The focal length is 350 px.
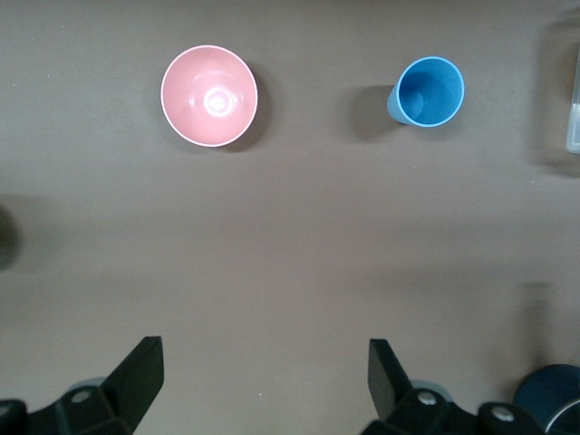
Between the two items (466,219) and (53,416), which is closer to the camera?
(53,416)

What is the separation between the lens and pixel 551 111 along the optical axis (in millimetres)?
524

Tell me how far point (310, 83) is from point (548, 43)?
35.1cm

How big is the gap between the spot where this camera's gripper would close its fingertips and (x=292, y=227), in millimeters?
406

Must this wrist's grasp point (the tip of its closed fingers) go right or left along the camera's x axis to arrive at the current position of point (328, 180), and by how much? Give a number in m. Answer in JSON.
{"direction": "right", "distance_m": 0.068}

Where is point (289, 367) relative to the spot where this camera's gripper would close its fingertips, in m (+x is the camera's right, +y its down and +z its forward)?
(0.006, 0.200, 0.448)

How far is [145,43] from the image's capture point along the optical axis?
1.716 ft

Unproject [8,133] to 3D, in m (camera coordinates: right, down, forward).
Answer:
(-0.451, -0.136, 0.553)

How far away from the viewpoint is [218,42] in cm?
52.0

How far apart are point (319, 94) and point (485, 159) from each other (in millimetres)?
275

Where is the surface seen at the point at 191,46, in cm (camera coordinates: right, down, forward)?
(-15.1, -25.8, 52.2)

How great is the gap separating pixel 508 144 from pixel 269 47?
0.393 metres

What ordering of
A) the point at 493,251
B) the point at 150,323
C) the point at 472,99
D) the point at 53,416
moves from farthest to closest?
the point at 150,323, the point at 493,251, the point at 472,99, the point at 53,416

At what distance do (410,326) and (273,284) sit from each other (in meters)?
0.244

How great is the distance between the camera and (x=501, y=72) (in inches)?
20.31

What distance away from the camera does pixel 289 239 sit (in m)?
0.570

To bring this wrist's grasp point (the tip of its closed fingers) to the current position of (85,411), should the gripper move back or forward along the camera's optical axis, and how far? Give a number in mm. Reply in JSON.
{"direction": "back", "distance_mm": 66}

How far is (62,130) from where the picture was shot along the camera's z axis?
55.0cm

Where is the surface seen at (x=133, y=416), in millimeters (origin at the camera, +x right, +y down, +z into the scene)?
(-56, 69, 122)

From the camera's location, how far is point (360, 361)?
0.605 meters

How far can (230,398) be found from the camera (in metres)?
0.626

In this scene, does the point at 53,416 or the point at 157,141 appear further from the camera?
the point at 157,141

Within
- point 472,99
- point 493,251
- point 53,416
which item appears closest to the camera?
point 53,416

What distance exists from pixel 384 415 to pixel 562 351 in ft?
2.158

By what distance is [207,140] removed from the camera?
1.683 ft

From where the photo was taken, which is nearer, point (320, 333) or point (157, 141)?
point (157, 141)

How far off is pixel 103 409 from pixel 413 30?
57.5 centimetres
